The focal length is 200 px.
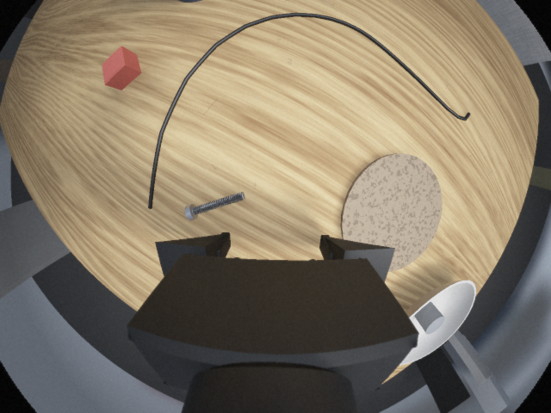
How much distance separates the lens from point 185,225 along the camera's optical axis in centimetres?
14.2

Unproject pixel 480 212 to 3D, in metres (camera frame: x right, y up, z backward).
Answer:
(0.224, -0.006, -0.130)

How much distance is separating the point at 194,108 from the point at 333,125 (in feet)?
0.32

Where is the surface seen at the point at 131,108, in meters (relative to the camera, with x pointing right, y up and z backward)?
(-0.120, 0.082, -0.119)

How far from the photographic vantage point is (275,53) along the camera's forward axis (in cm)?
10.8

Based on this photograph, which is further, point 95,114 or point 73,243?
point 73,243

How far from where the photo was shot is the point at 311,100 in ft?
0.38

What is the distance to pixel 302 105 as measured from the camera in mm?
118

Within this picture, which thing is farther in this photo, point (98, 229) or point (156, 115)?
point (98, 229)

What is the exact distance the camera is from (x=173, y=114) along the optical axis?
4.75 inches

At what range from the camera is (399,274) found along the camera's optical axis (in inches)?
5.81

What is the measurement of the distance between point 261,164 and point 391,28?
0.16 m

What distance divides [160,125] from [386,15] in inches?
8.37

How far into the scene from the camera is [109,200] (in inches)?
5.47

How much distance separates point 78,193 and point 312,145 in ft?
0.80

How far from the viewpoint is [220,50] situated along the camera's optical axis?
108mm
